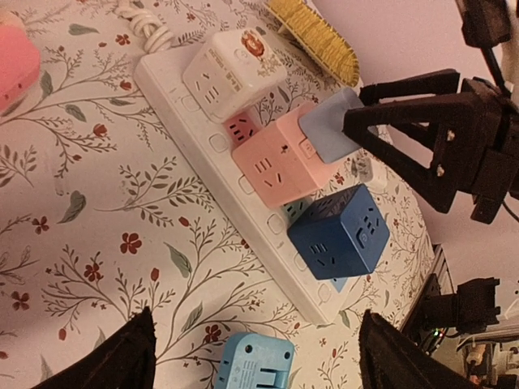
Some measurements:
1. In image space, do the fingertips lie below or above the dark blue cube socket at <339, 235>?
Below
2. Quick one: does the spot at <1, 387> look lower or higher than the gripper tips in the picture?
Lower
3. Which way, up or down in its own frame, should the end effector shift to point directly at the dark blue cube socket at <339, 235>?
down
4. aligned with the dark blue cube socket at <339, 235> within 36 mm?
No
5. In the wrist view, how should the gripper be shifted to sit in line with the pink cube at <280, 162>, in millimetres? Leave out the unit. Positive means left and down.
(-16, -20)
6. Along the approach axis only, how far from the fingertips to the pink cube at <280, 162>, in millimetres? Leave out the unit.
126
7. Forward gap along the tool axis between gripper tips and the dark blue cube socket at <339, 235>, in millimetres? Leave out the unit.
105
